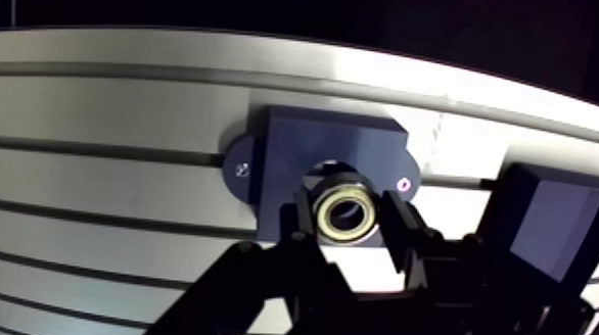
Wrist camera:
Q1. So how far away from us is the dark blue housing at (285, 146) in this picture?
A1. The dark blue housing at (285, 146) lies at roughly 20 centimetres from the camera.

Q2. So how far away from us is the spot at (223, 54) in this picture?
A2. The spot at (223, 54) lies at roughly 20 centimetres from the camera.

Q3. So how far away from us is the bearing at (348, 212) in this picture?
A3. The bearing at (348, 212) lies at roughly 18 centimetres from the camera.

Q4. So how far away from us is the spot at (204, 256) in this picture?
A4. The spot at (204, 256) lies at roughly 25 centimetres from the camera.

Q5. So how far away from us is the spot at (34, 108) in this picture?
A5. The spot at (34, 108) lies at roughly 20 centimetres from the camera.

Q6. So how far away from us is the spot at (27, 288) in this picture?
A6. The spot at (27, 288) lies at roughly 26 centimetres from the camera.

